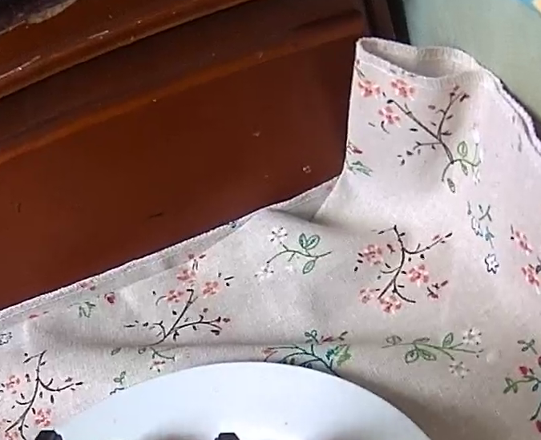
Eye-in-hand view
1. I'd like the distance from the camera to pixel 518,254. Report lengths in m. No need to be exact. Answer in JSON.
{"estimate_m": 0.24}
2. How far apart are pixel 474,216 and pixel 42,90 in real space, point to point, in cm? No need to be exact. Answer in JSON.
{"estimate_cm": 21}
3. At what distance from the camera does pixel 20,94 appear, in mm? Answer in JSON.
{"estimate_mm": 267}
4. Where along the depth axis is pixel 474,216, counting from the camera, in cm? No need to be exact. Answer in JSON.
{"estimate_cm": 27}
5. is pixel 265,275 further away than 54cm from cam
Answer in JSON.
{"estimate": false}
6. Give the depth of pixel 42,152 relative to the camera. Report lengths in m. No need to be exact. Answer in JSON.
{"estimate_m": 0.29}
